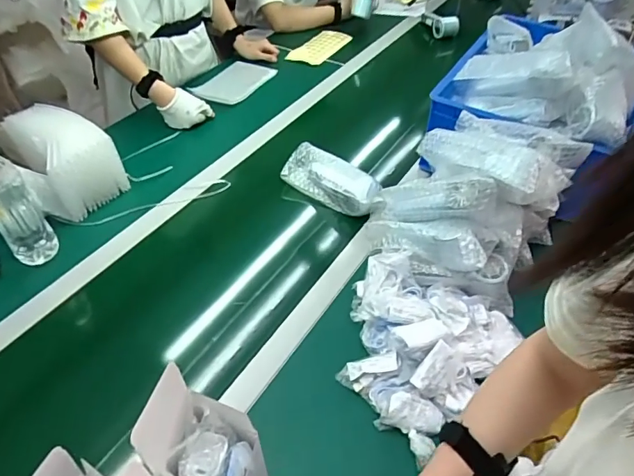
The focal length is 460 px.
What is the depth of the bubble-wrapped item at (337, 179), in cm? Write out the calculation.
Edge pixels: (288, 158), (376, 205)
Actual size ≈ 18.8 cm
Apparent size = sqrt((376 - 288)^2 + (205 - 158)^2) = 100 px
Depth = focal length * actual size / apparent size = 460 * 18.8 / 100 = 86.5 cm
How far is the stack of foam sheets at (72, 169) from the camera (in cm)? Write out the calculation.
Edge pixels: (29, 107), (99, 206)
Actual size ≈ 22.4 cm
Apparent size = sqrt((99 - 29)^2 + (206 - 107)^2) = 121 px
Depth = focal length * actual size / apparent size = 460 * 22.4 / 121 = 85.2 cm
